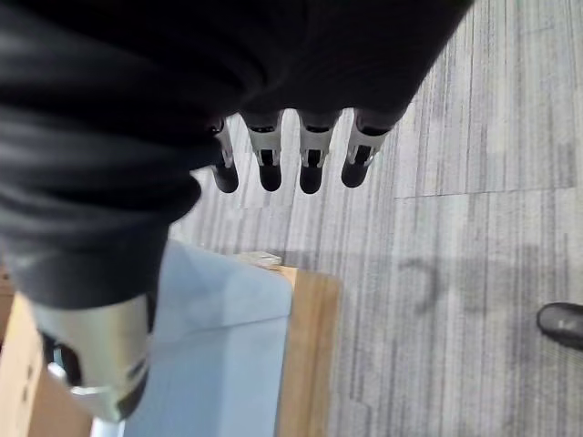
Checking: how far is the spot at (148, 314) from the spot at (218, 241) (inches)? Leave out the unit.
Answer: 39
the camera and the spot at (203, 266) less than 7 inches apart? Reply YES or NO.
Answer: NO
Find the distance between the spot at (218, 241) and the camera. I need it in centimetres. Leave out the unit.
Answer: 105
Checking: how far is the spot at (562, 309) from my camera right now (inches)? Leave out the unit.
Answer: 17
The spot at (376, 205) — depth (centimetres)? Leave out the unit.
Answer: 67
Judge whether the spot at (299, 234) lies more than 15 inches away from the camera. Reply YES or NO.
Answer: YES
